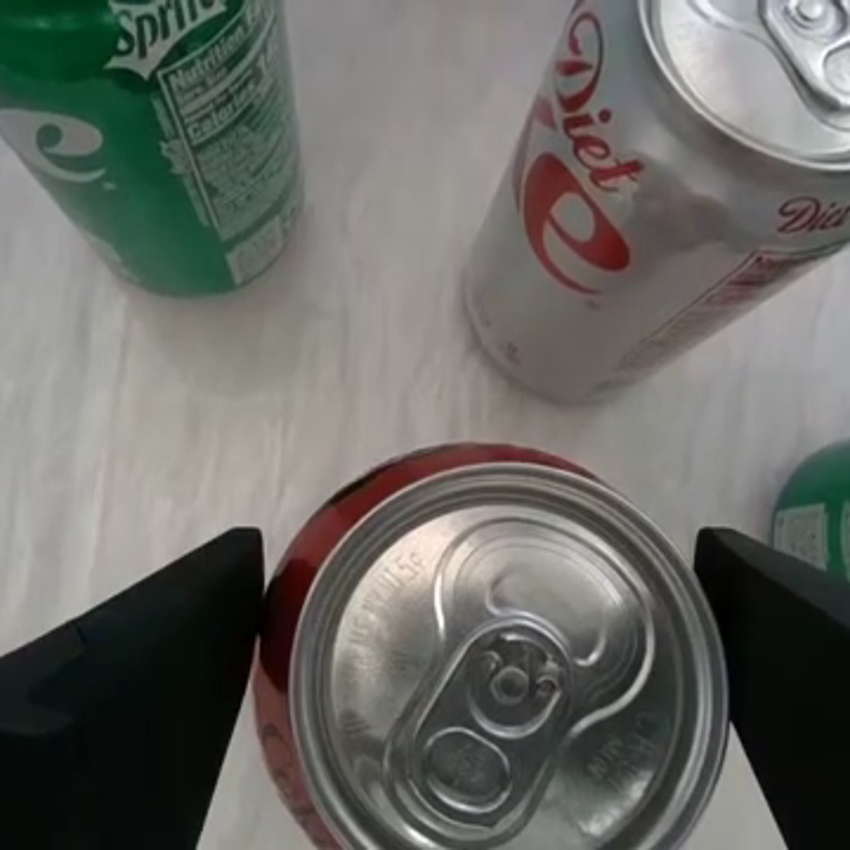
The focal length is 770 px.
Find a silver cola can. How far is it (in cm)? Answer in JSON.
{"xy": [492, 697], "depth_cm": 8.7}
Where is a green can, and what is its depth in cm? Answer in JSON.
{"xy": [128, 90], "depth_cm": 12.7}
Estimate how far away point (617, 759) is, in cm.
8.7
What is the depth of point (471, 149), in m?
0.245
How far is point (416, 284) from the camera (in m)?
0.234
